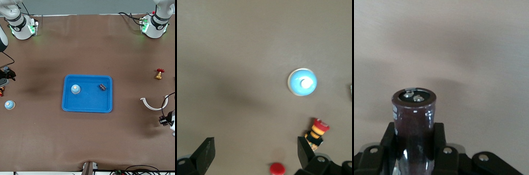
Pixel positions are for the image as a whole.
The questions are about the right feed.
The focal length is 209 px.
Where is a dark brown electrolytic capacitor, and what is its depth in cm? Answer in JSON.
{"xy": [414, 120], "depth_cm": 13.0}
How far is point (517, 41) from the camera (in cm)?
20.2
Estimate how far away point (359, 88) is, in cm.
20.7
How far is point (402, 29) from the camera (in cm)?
19.7
